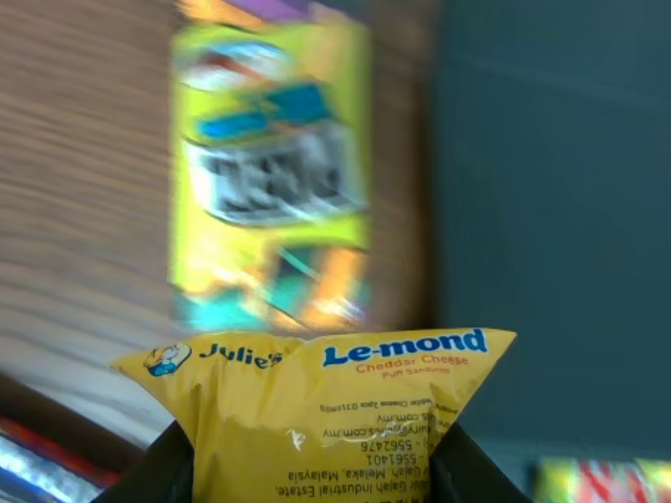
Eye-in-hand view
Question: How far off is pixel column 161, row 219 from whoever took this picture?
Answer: roughly 21.4 centimeters

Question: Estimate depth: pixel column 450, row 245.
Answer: roughly 24.3 centimeters

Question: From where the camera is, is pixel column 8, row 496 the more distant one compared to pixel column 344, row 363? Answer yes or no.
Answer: yes

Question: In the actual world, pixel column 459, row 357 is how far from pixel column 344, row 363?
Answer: roughly 1.9 centimeters

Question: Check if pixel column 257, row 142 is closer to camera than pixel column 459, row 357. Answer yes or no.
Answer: no

